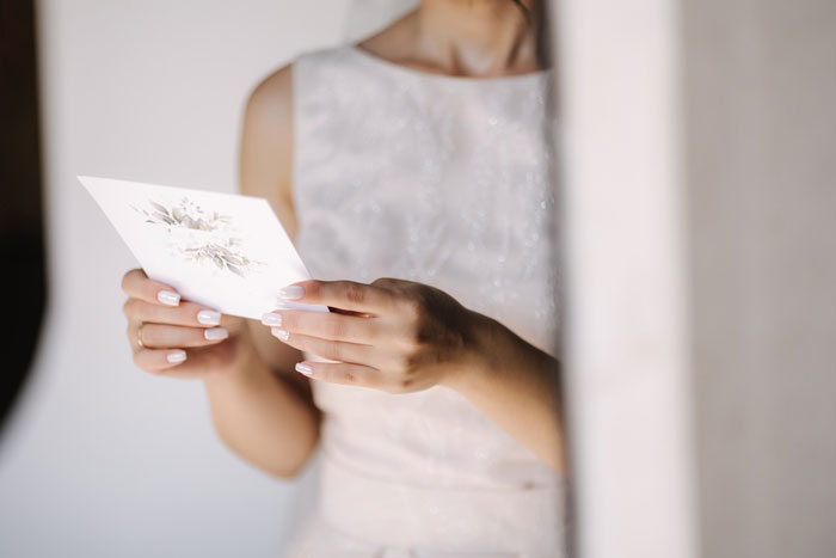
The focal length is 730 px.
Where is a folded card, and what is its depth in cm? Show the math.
Pixel: (206, 244)
Edge pixels: (79, 179), (325, 308)
Span in the image = √((325 - 79)² + (308 - 179)²) = 278 px
Real span ≈ 19.0 cm
Depth = focal length × real span / span in the image = 730 × 19.0 / 278 = 49.9 cm
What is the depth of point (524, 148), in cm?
71.8
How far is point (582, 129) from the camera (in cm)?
37.5
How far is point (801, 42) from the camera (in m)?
0.379
